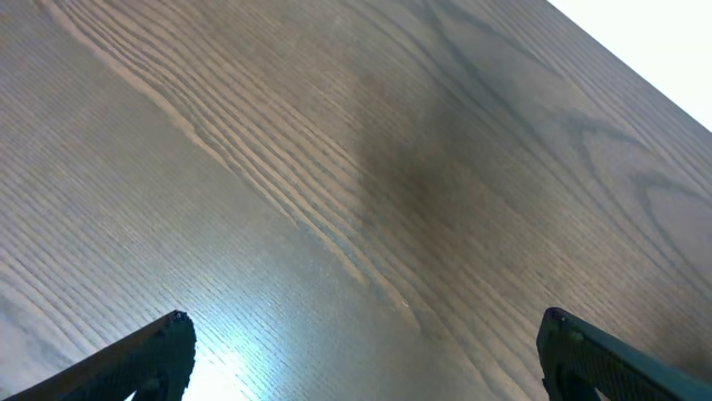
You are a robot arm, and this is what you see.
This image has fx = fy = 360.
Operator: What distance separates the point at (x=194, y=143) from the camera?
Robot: Roughly 12.5 inches
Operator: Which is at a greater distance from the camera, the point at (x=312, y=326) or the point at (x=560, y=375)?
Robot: The point at (x=312, y=326)
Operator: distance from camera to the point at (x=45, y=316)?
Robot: Roughly 11.0 inches
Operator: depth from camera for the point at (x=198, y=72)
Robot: Roughly 13.0 inches
